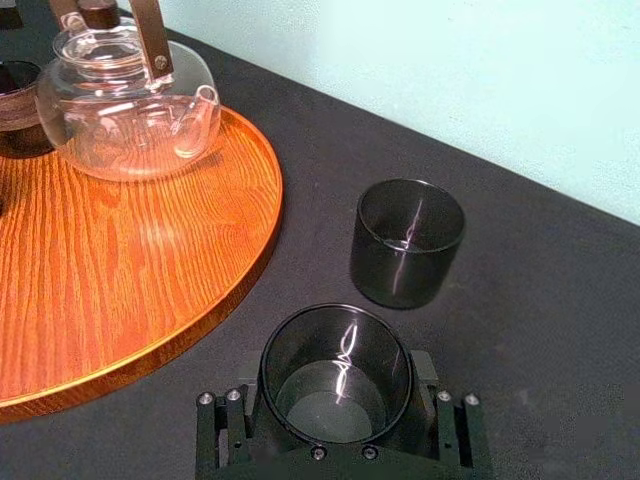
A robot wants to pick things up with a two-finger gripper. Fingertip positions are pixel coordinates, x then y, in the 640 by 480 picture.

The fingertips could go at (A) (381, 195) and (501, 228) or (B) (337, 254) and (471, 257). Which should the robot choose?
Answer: B

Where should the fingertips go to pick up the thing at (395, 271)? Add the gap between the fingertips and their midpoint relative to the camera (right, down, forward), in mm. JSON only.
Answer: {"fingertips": [[338, 226], [469, 260]], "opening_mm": 87, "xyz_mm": [52, -2, 256]}

